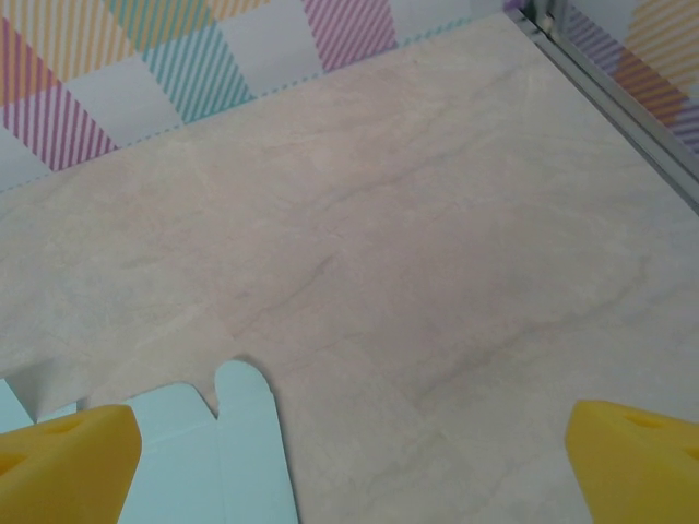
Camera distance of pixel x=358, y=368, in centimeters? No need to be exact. It's roughly 27 centimeters from the lens.
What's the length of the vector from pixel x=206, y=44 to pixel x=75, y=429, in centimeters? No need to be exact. Roughly 46 centimeters in a straight line.
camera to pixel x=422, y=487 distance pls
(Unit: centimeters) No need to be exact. I'd estimate 23 centimeters.
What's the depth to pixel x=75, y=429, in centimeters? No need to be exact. Close to 8 centimeters.
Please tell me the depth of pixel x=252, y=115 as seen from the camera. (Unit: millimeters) That's 461 millimeters.
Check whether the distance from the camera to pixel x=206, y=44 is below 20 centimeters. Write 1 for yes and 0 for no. 0
